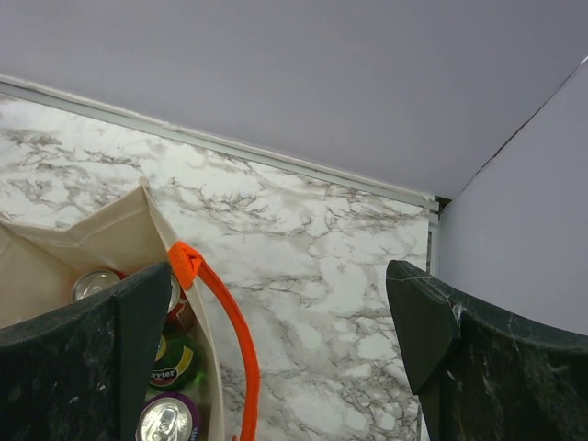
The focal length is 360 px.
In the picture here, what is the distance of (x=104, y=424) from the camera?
93 mm

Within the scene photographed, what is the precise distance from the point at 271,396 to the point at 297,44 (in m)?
0.481

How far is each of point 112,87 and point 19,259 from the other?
0.425 m

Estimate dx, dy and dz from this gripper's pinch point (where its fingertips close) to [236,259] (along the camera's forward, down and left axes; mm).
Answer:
(425, 41, 87)

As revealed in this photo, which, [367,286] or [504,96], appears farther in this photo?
[367,286]

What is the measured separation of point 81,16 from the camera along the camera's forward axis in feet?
1.752

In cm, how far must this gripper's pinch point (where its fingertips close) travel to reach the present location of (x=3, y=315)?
32.5

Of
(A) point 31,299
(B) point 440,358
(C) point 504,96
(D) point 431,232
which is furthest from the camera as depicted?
(D) point 431,232

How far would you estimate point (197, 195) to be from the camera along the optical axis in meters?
0.618

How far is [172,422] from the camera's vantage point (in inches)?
14.19

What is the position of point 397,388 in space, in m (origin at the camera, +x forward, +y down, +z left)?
(0.516, 0.239, -0.146)

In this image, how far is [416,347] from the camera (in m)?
0.115

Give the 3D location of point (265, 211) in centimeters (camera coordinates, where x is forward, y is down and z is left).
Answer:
(62.1, -1.8, 5.2)

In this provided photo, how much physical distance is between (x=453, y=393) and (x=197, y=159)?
622mm

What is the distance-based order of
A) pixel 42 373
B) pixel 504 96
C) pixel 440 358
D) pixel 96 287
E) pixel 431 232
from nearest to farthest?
pixel 42 373 < pixel 440 358 < pixel 96 287 < pixel 504 96 < pixel 431 232

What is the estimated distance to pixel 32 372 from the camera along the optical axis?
6.7 cm

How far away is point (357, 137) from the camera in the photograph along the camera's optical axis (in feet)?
2.010

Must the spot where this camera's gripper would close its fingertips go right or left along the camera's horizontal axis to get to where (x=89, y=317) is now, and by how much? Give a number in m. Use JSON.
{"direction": "left", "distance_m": 0.044}

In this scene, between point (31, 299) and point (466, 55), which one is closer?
point (31, 299)

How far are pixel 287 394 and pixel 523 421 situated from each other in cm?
47.3

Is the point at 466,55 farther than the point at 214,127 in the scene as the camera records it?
No

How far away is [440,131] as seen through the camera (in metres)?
0.565

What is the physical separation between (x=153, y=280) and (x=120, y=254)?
28.5 cm

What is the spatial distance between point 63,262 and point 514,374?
419mm

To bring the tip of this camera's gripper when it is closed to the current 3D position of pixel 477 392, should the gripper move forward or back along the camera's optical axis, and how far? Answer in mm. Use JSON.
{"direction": "back", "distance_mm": 70}

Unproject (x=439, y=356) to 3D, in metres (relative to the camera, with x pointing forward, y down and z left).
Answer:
(0.097, 0.037, -0.039)

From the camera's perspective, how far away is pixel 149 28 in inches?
20.62
